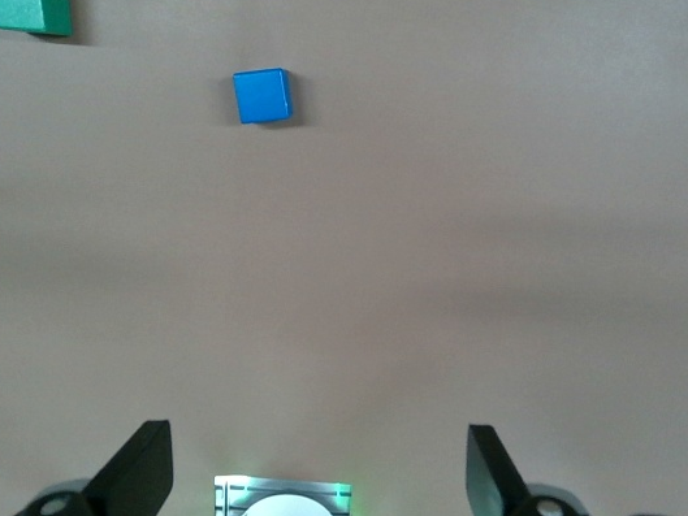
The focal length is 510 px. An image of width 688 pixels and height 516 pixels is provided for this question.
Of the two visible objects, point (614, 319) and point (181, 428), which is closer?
point (614, 319)

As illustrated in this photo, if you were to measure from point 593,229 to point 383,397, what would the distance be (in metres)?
0.34

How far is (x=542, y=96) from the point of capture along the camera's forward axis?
0.55 m

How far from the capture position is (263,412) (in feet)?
2.25

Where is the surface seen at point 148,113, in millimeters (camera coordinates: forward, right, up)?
(557, -215, 159)

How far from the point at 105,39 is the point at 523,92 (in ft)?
1.49

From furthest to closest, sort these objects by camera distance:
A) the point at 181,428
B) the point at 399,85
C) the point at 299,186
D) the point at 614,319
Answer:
the point at 181,428, the point at 614,319, the point at 299,186, the point at 399,85

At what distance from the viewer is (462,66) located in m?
0.54

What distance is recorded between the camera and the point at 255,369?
66.3 centimetres

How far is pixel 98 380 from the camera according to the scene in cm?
66.7

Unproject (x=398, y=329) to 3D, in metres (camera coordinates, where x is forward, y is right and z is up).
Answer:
(0.644, 0.070, -0.091)

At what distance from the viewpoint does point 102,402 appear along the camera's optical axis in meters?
0.68

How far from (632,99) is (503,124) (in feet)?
0.48

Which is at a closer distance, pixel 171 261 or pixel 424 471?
pixel 171 261

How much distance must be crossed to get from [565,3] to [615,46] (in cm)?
7.4

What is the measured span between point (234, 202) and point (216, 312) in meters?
0.14

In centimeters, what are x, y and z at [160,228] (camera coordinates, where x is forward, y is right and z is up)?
(60.0, -21.6, 3.6)

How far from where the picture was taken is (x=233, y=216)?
0.59 meters

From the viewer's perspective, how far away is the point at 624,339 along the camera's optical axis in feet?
2.14

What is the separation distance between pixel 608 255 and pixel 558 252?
6.3 cm

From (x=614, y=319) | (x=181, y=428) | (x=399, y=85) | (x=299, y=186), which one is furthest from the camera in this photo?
(x=181, y=428)

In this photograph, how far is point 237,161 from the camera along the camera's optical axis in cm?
57.4
